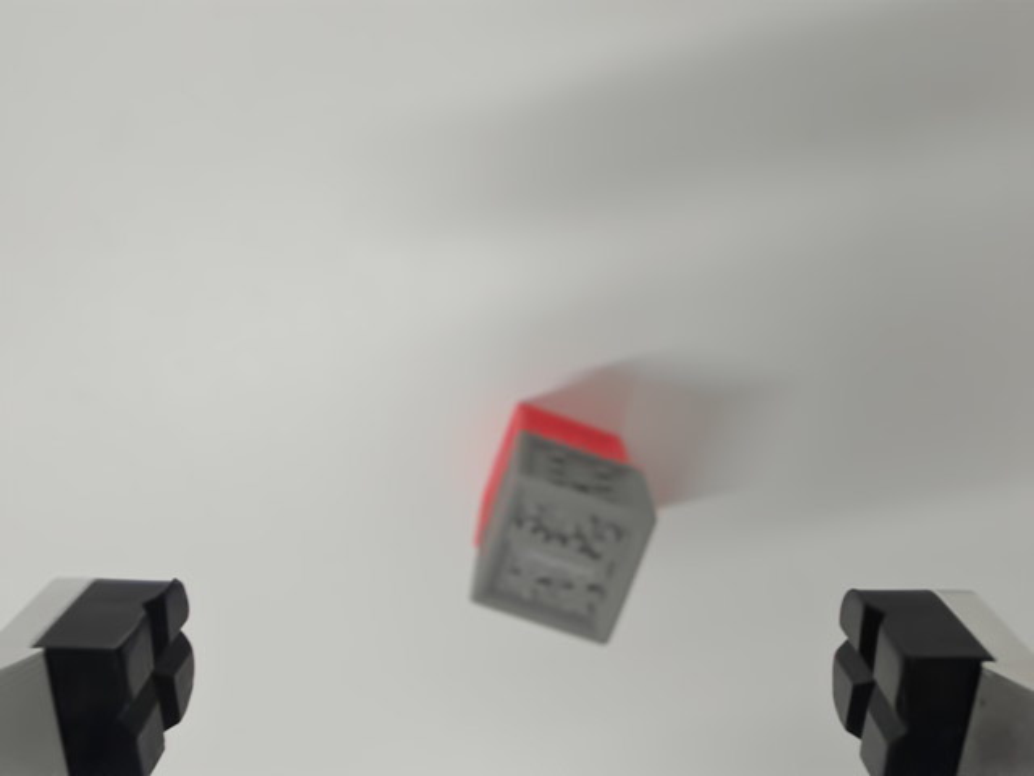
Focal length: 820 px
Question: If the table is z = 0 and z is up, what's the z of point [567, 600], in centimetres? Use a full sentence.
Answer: Measured up from the table, point [567, 600] is at 10.5 centimetres.

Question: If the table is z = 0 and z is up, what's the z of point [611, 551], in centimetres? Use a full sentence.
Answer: Point [611, 551] is 10.5 centimetres above the table.

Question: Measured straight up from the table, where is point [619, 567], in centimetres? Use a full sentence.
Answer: Point [619, 567] is 10.6 centimetres above the table.

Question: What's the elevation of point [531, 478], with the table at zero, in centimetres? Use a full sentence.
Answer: Relative to the table, the height of point [531, 478] is 10.3 centimetres.

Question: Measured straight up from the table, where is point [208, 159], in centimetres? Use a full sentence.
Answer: Relative to the table, the height of point [208, 159] is 0.0 centimetres.

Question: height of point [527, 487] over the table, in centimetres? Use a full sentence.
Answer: Point [527, 487] is 10.3 centimetres above the table.

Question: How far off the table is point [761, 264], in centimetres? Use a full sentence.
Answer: Point [761, 264] is 0.0 centimetres above the table.

